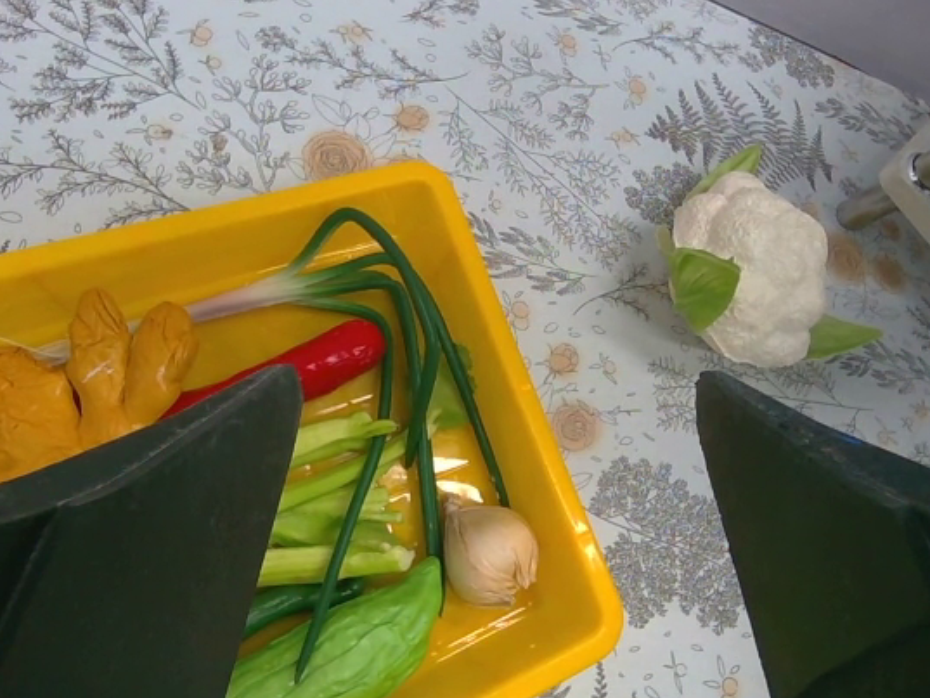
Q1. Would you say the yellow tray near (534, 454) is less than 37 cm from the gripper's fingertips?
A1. yes

